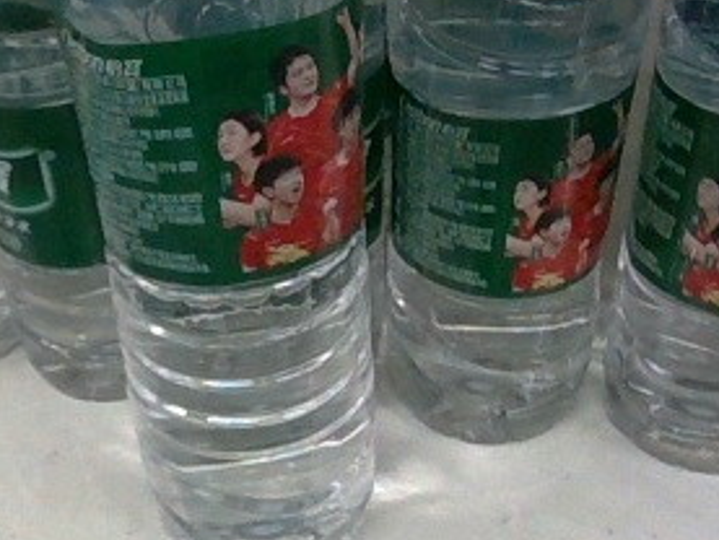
From the look of it, pixel 434,333 is 31.1 centimeters from the camera.
The distance between the camera and pixel 574,354 comes out to 31.6 centimeters.
Pixel 234,198 lies at roughly 20.4 centimeters from the camera.
The real-world distance between pixel 234,198 and pixel 574,354 is approximately 14.7 centimeters.
Pixel 569,219 is at a depth of 27.8 centimeters.
The estimated depth of pixel 536,115 from the camera is 26.0 centimeters.
Pixel 442,403 has a depth from the camera of 32.7 centimeters.
From where the picture was taken, pixel 465,455 is about 32.8 centimeters away.
